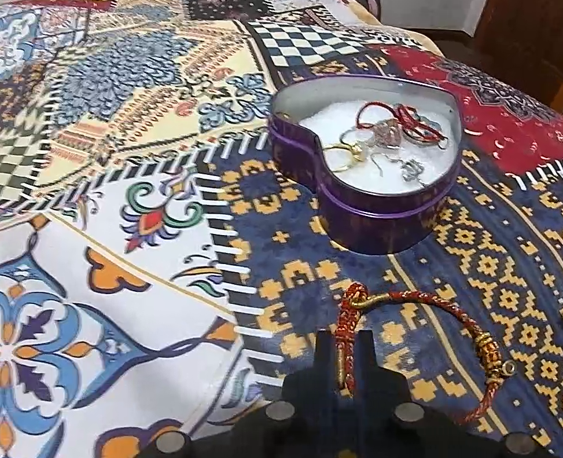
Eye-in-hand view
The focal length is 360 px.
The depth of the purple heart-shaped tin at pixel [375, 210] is 5.1 inches.
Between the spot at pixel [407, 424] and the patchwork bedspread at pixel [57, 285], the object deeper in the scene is the patchwork bedspread at pixel [57, 285].
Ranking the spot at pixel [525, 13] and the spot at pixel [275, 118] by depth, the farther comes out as the spot at pixel [525, 13].
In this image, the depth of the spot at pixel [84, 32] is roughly 15.4 inches.
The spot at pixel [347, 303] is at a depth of 5.2 inches.
